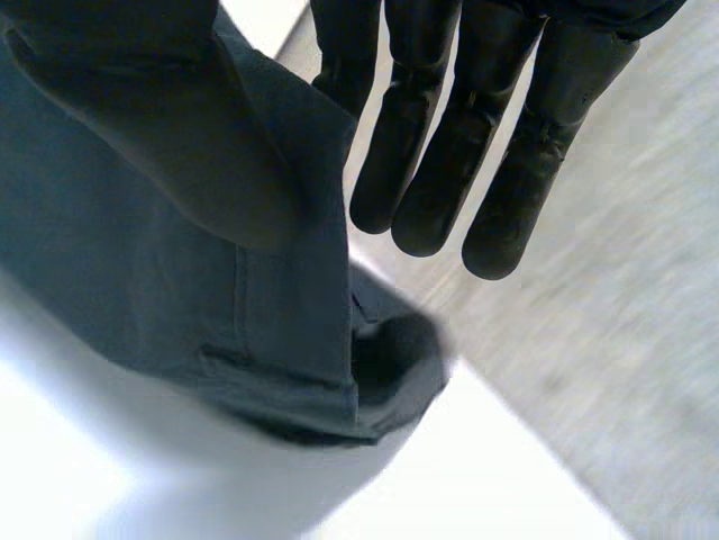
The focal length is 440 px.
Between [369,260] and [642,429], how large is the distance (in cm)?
44.1

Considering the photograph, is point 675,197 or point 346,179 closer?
point 675,197

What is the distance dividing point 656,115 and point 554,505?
474 millimetres

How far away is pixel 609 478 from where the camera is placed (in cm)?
53.4

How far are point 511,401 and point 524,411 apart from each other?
20 mm

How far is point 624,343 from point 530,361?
114 mm

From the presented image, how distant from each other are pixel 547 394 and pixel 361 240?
0.372 metres

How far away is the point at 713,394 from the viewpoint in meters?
0.488

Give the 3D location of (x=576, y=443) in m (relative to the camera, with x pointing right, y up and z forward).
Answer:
(0.281, -0.225, 0.557)

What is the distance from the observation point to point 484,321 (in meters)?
0.635

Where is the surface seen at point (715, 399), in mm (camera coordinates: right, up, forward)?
(399, -148, 487)

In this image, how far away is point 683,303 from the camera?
1.672 feet

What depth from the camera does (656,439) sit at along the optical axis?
51.2cm

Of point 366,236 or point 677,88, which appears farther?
point 366,236

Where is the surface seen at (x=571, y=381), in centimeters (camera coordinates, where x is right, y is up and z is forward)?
(27.8, -14.9, 56.7)

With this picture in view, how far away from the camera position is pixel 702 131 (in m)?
0.514

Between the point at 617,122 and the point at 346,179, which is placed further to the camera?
the point at 346,179

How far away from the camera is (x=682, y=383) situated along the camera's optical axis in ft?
1.653

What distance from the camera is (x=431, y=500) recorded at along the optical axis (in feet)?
1.110

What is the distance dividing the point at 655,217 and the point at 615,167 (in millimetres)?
81

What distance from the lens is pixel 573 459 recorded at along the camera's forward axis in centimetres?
55.8
